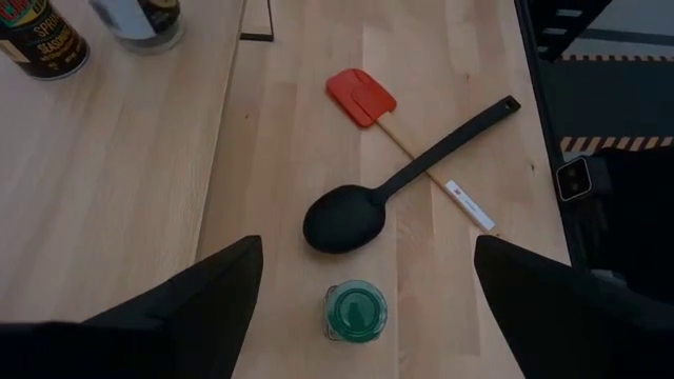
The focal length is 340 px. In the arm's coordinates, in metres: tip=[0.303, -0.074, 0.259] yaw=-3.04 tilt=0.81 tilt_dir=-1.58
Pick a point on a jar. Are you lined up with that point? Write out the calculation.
Jar: at (356, 310)
Where the gripper would land, going straight down: (331, 311)
Error right in the picture ≈ 0.018 m
Error up in the picture ≈ 0.001 m
Picture right, in the arm's axes = (cos(yaw), sin(yaw)) = (cos(-3.04), sin(-3.04)) = (-0.995, -0.101)
Picture up, in the arm's axes = (-sin(yaw), cos(yaw)) = (0.101, -0.995)
Move = error right × picture right + error up × picture up = 0.018 × (-0.995, -0.101) + 0.001 × (0.101, -0.995) = (-0.018, -0.003) m
Target = tip + move = (0.303, -0.074) + (-0.018, -0.003) = (0.285, -0.077) m
Distance to move = √((-0.018)² + (-0.003)²) = 0.018 m
Lined up (within 0.02 m)? 0.018 < 0.02, so yes
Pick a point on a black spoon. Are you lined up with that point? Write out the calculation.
Black spoon: at (342, 220)
Where the gripper would land, going straight down: (331, 311)
Error right in the picture ≈ 0.017 m
Error up in the picture ≈ 0.101 m
Picture right, in the arm's axes = (cos(yaw), sin(yaw)) = (cos(-3.04), sin(-3.04)) = (-0.995, -0.101)
Picture up, in the arm's axes = (-sin(yaw), cos(yaw)) = (0.101, -0.995)
Move = error right × picture right + error up × picture up = 0.017 × (-0.995, -0.101) + 0.101 × (0.101, -0.995) = (-0.007, -0.102) m
Target = tip + move = (0.303, -0.074) + (-0.007, -0.102) = (0.296, -0.176) m
Distance to move = √((-0.007)² + (-0.102)²) = 0.102 m
Lined up (within 0.02 m)? 0.102 ≥ 0.02, so no
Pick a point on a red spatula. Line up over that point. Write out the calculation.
Red spatula: at (361, 97)
Where the gripper would land, going straight down: (331, 311)
Error right in the picture ≈ 0.045 m
Error up in the picture ≈ 0.277 m
Picture right, in the arm's axes = (cos(yaw), sin(yaw)) = (cos(-3.04), sin(-3.04)) = (-0.995, -0.101)
Picture up, in the arm's axes = (-sin(yaw), cos(yaw)) = (0.101, -0.995)
Move = error right × picture right + error up × picture up = 0.045 × (-0.995, -0.101) + 0.277 × (0.101, -0.995) = (-0.017, -0.280) m
Target = tip + move = (0.303, -0.074) + (-0.017, -0.280) = (0.286, -0.354) m
Distance to move = √((-0.017)² + (-0.280)²) = 0.281 m
Lined up already (within 0.02 m)? 0.281 ≥ 0.02, so no
